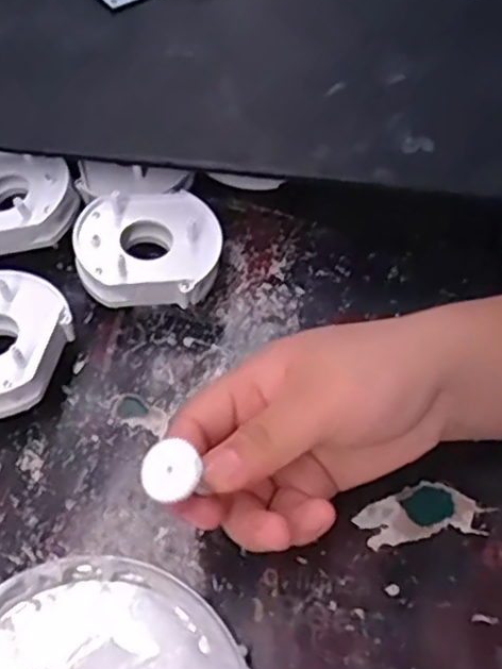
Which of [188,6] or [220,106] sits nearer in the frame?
[220,106]

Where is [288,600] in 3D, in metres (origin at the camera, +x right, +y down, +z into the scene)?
(0.016, 0.110, 0.299)

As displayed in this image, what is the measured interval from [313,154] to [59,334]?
15.1 cm

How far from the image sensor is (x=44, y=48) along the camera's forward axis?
398mm

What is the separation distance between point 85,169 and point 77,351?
9.6cm

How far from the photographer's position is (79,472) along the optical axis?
12.95 inches

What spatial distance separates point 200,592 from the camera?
0.299 metres

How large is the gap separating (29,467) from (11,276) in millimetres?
92

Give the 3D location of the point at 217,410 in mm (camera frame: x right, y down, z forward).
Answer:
(-12, 28, 265)

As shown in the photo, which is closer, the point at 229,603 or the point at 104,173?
the point at 229,603

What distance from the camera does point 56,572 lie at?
29.6 cm

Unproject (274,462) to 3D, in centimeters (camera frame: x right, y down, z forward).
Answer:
(0.8, 4.4, 24.9)

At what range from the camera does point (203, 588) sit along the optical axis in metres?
0.300

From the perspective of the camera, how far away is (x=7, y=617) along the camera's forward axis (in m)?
0.297

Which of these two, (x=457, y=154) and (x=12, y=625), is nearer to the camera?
(x=12, y=625)

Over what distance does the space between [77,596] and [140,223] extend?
0.179m

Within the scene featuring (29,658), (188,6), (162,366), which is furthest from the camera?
(188,6)

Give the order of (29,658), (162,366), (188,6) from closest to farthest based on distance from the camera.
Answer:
1. (29,658)
2. (162,366)
3. (188,6)

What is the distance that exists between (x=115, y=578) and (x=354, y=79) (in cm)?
28.2

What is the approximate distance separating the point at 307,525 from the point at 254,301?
0.147 m

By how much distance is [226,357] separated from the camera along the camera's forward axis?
0.357m

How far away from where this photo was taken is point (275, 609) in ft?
0.976

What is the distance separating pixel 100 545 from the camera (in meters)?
0.310
